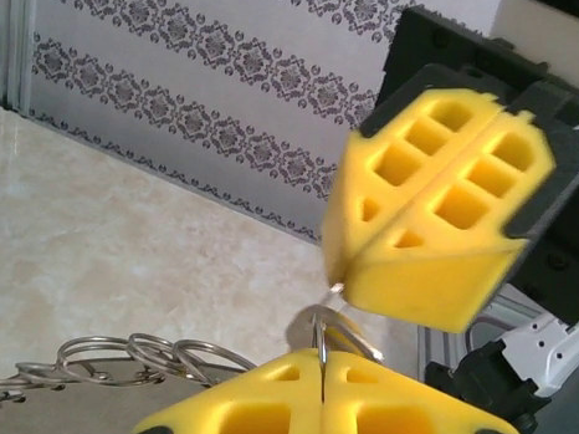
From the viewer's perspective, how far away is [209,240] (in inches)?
27.47

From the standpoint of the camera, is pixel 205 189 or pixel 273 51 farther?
pixel 205 189

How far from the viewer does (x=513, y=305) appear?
81.4cm

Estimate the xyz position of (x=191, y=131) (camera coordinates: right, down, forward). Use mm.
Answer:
(-156, -138, 793)

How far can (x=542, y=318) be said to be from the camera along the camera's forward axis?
47.6 centimetres

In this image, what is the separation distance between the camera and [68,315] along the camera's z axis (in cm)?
53.6

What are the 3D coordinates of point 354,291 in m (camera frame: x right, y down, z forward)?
(0.015, 0.017, 0.113)

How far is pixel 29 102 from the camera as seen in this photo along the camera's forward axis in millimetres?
830

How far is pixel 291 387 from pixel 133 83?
77.2cm

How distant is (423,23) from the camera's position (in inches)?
6.13

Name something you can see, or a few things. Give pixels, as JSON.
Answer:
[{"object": "keyring", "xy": [329, 326]}]

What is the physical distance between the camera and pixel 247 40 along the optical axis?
69.1cm

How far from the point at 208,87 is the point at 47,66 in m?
0.268

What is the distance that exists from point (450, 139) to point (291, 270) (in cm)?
59.2

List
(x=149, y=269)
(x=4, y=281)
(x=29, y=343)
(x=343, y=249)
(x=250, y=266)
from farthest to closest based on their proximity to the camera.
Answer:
(x=250, y=266) → (x=149, y=269) → (x=4, y=281) → (x=29, y=343) → (x=343, y=249)

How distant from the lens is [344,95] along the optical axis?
2.298 feet

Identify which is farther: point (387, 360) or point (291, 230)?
point (291, 230)

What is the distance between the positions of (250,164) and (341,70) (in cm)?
21.9
